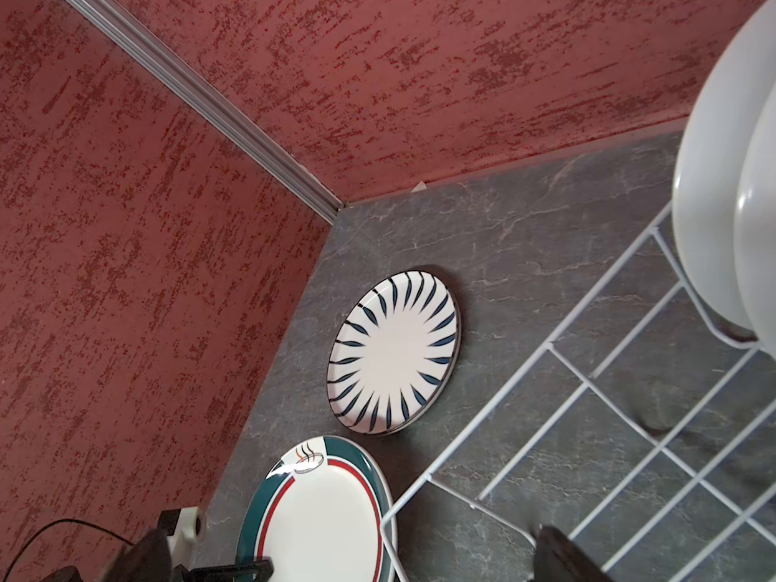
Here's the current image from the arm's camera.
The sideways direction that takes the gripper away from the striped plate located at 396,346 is left.
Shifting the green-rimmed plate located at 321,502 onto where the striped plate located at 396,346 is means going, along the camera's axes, 8.8 centimeters to the right, 15.1 centimeters up and 6.6 centimeters forward.
